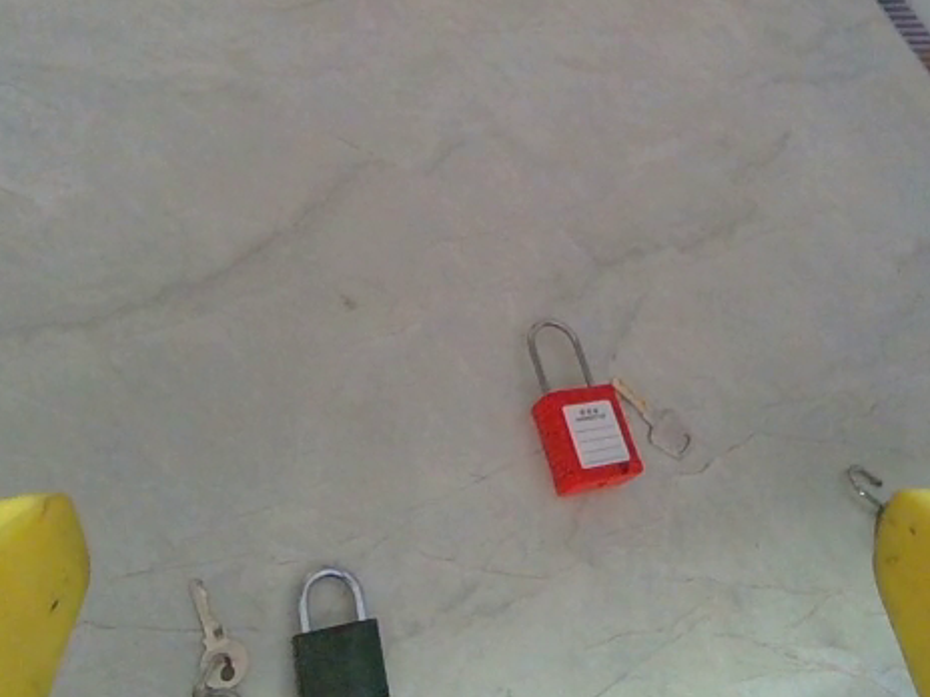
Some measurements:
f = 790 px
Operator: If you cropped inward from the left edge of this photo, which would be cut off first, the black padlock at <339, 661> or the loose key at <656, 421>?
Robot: the black padlock
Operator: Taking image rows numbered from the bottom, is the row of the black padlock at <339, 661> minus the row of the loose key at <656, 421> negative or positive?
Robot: negative
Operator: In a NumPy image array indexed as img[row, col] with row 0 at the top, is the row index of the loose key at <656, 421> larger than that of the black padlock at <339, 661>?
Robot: no
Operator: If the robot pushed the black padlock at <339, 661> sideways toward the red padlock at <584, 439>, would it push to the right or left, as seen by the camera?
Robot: right
